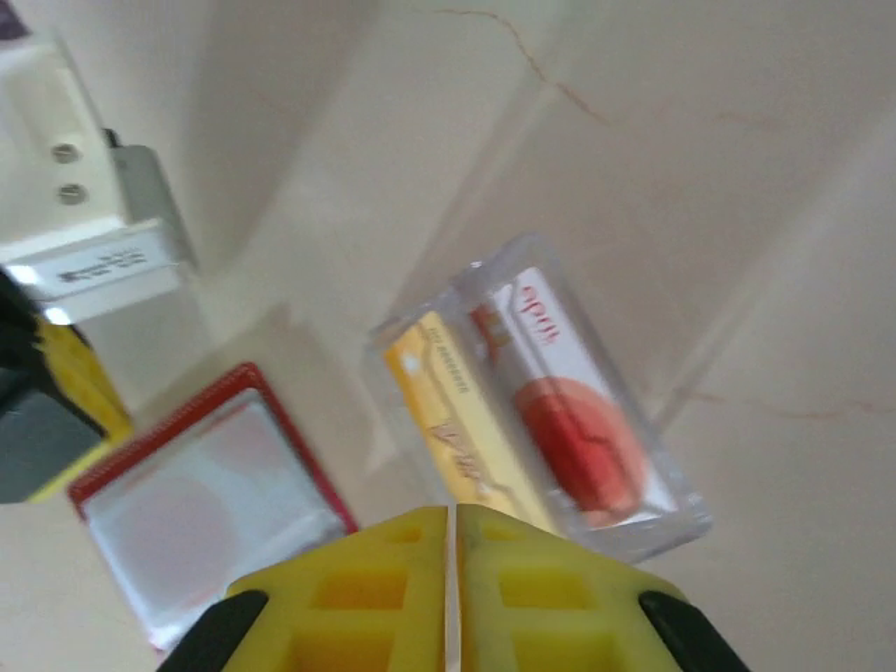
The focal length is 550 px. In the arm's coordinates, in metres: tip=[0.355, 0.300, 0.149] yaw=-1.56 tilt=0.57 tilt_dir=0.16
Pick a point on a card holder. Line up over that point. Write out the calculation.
Card holder: at (212, 506)
Where the gripper would land: (477, 462)
Offset right in the picture: about -0.111 m
Offset up in the picture: about -0.024 m
Picture right, in the arm's axes = (cos(yaw), sin(yaw)) = (cos(-1.56), sin(-1.56)) = (0.011, -1.000)
Picture up, in the arm's axes = (-sin(yaw), cos(yaw)) = (1.000, 0.011)
Move = offset right * picture right + offset up * picture up = -0.111 * (0.011, -1.000) + (-0.024) * (1.000, 0.011) = (-0.025, 0.111) m
Target = tip + move = (0.355, 0.300) + (-0.025, 0.111) = (0.330, 0.411) m
Distance to move = sqrt((-0.025)^2 + 0.111^2) = 0.114 m
Lined up to begin with (within 0.02 m)? 0.114 >= 0.02, so no
